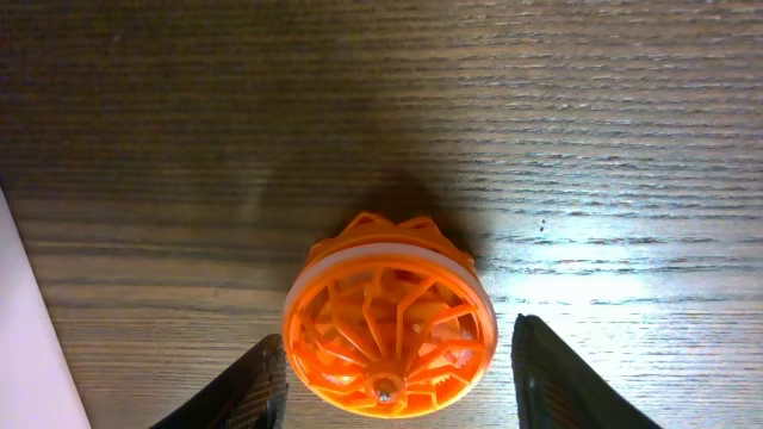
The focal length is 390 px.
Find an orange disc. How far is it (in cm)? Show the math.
Location: (390, 328)
Opposite edges: (285, 315), (494, 315)
Size in the image = 494 - 285 = 209 px
Actual size ≈ 4.8 cm
Distance from the camera = focal length · actual size / size in the image = 390 · 4.8 / 209 = 9.0 cm
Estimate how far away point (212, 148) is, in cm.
9.9
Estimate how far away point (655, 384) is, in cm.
12.4
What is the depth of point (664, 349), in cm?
11.8
